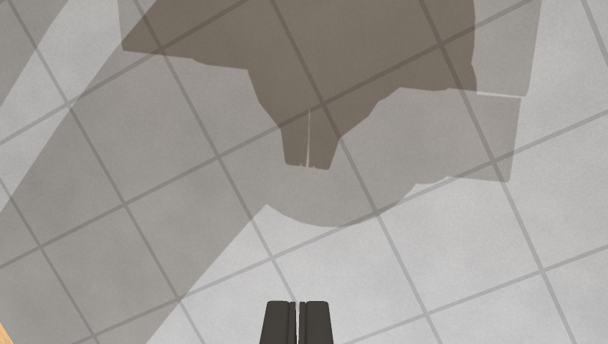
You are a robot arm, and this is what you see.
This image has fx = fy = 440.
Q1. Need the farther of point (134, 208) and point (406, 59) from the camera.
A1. point (134, 208)

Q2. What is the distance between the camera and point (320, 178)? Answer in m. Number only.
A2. 0.156

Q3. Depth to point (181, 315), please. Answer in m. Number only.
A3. 0.175

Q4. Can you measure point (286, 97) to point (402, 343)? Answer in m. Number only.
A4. 0.100

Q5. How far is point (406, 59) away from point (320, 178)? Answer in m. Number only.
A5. 0.049

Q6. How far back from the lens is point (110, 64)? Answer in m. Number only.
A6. 0.158

